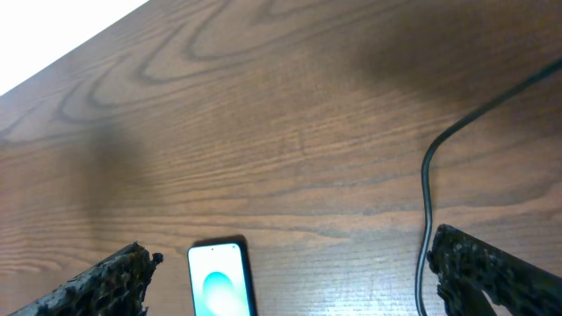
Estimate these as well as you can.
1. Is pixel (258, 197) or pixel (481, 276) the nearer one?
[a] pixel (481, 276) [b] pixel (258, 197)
a
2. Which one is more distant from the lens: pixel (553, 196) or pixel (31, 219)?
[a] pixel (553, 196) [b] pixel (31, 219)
b
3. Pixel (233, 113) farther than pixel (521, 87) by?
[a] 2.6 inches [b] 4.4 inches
b
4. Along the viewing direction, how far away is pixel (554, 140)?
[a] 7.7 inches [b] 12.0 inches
a
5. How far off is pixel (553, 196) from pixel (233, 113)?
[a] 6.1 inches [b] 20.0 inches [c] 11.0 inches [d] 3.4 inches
c
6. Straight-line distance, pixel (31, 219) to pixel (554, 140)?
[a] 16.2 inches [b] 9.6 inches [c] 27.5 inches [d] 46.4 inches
c
